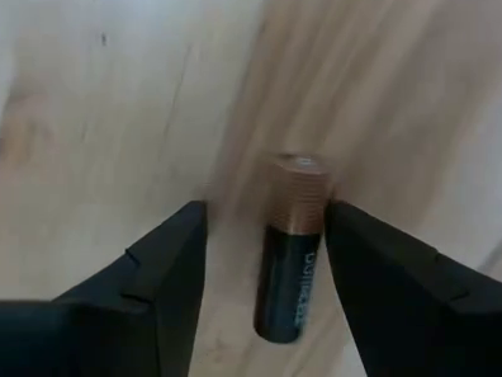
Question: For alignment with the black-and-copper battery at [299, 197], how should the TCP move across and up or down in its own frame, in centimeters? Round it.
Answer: 1 centimeter right, then 1 centimeter up

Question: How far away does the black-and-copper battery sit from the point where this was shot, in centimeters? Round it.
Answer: 10 centimeters

